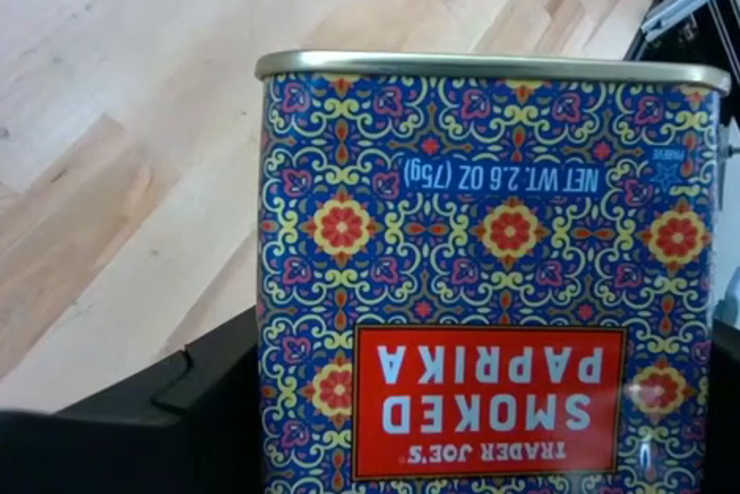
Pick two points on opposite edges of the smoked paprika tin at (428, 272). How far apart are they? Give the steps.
Real size ~ 6.0 cm
Opposite edges: (259, 272), (709, 272)
Size in pixels = 709 - 259 = 450 px
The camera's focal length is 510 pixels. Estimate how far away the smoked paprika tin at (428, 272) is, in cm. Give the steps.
Depth = focal length * real size / size in pixels = 510 * 6.0 / 450 = 6.8 cm
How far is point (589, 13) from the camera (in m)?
0.466
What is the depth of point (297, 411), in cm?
6.6
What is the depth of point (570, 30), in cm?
44.7
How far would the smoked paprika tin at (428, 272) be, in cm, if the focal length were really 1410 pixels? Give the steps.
Depth = focal length * real size / size in pixels = 1410 * 6.0 / 450 = 18.8 cm
